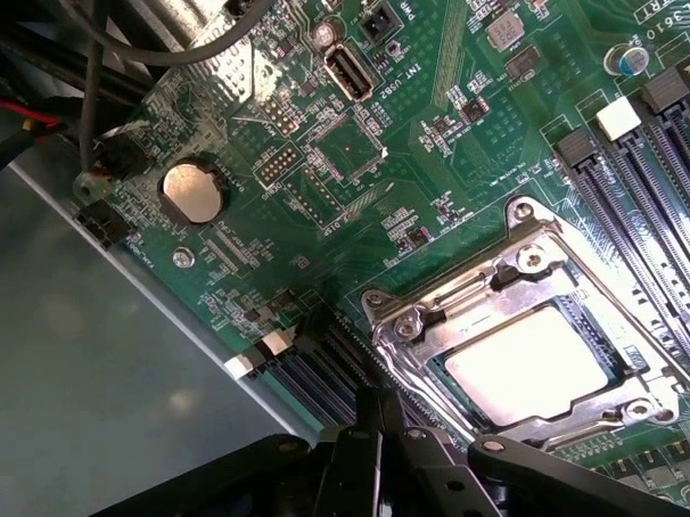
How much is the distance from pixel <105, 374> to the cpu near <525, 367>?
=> About 15.9 centimeters.
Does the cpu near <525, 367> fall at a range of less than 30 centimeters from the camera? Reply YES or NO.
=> YES.
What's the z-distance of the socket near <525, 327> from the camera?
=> About 14.2 centimeters.
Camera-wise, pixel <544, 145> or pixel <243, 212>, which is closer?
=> Pixel <544, 145>.
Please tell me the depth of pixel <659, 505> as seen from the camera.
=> About 7.5 centimeters.
